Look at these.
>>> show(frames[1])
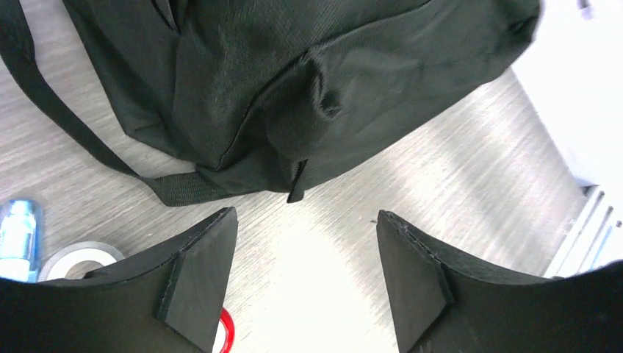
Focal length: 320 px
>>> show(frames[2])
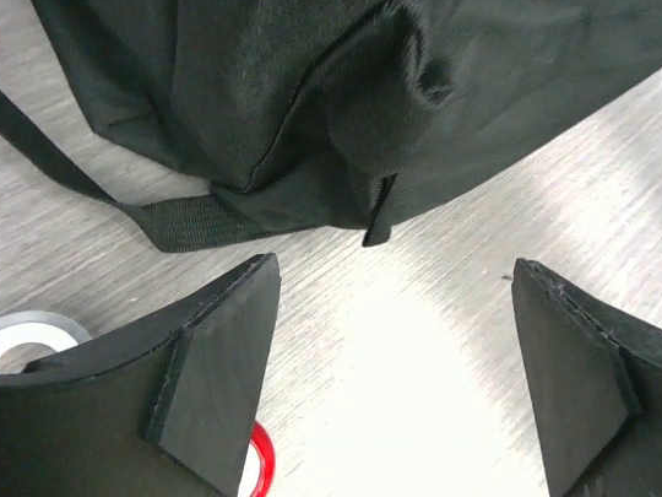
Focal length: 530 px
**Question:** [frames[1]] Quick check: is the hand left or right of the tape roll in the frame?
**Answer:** Right

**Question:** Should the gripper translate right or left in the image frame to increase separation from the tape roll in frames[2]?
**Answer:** Right

